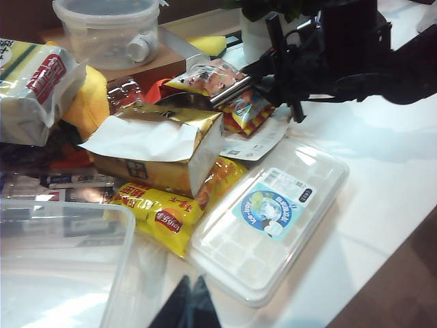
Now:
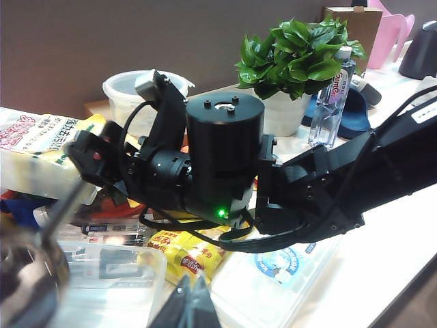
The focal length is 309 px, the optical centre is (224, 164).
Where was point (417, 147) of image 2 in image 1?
moved
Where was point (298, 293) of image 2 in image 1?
[290, 247]
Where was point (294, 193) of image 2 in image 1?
moved
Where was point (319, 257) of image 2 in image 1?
[315, 207]
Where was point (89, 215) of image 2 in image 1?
[48, 165]
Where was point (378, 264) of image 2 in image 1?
[379, 211]
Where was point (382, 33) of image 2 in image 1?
out of view
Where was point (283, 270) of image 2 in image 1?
[273, 222]
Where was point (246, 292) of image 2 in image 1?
[231, 247]
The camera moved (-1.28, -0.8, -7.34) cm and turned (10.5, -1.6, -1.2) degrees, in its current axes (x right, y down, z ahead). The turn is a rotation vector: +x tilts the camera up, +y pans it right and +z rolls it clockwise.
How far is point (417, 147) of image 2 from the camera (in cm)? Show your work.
Match in image 1: it moved, so can't triangulate
Estimated depth ≈ 20.3 cm
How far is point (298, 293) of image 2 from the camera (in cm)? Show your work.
Match in image 1: (290, 247)
Lens distortion: small
With the camera's turn undone = (290, 247) rotated by (-10.5, 1.6, 1.2) degrees = (302, 314)
Shift in y = 314 - 293 = 21 px
Pixels from centre = 314 - 164 = 150 px
Depth = (focal length * move down - pixels from centre * move ahead) / shift = (309 * (-0.8) - 150 * (-7.34)) / 21 = (-247.2 - (-1101)) / 21 = 853.8 / 21 = 40.7 cm
